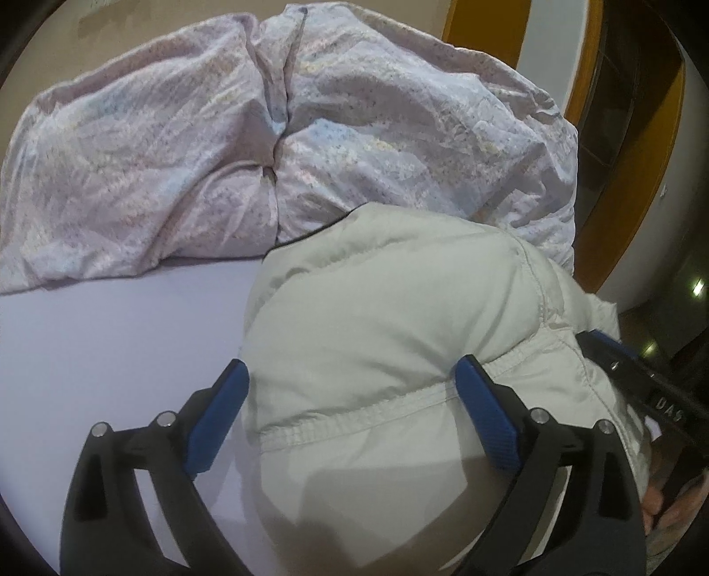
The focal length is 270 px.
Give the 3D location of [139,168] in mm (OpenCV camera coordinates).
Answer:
(-249, -141, 221)

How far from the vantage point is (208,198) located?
0.875 ft

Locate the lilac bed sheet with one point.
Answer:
(111,337)

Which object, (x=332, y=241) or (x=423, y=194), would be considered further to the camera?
(x=423, y=194)

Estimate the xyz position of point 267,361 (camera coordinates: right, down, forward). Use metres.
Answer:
(-0.040, 0.034, 0.120)

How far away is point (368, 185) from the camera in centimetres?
30.2

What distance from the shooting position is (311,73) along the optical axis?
0.250m

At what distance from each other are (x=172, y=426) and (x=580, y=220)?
1.746 meters

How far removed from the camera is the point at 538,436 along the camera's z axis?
0.058 meters

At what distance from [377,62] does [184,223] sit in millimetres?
301

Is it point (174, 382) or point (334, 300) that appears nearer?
point (334, 300)

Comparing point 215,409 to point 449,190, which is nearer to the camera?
point 215,409

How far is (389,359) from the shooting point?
0.112m

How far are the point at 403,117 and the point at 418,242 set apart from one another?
0.235 metres

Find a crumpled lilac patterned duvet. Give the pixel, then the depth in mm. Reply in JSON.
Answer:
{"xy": [275, 146], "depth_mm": 308}

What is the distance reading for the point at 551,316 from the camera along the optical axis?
0.431 ft

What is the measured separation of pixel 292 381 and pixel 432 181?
305 mm

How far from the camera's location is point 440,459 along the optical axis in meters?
0.090

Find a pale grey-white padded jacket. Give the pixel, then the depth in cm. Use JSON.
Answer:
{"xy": [399, 319], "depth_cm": 11.8}

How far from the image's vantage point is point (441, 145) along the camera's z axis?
293 millimetres
